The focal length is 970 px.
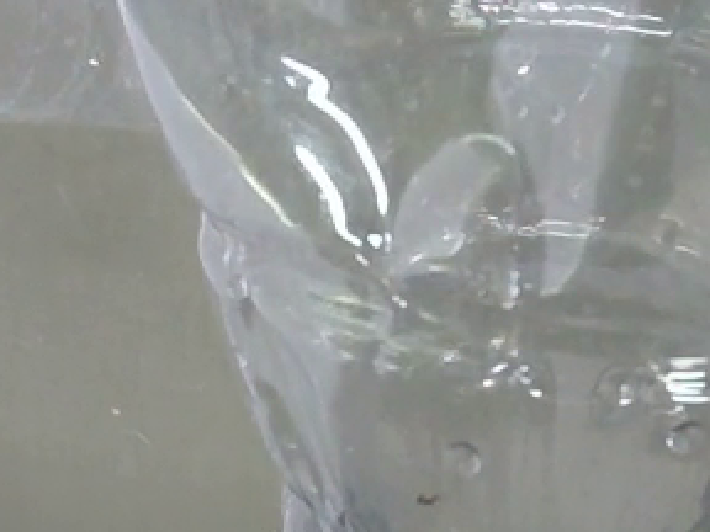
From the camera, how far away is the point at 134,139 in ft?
1.51

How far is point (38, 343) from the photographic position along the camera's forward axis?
0.49m

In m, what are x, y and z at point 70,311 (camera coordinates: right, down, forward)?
(-0.132, 0.023, 0.485)

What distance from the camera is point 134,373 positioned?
18.59 inches

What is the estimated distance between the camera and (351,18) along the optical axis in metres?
0.12

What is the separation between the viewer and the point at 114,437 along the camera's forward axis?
48.0 cm

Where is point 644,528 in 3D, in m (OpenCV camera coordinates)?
(0.021, 0.019, 0.068)

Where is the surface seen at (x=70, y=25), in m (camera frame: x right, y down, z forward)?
(-0.089, -0.076, 0.342)

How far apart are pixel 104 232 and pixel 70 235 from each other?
0.02 metres

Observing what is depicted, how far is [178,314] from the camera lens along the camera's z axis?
1.506ft

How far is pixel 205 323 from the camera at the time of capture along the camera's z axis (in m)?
0.45

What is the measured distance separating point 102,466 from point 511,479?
44.4 centimetres

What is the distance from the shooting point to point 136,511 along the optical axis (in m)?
0.48

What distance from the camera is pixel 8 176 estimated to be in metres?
0.49
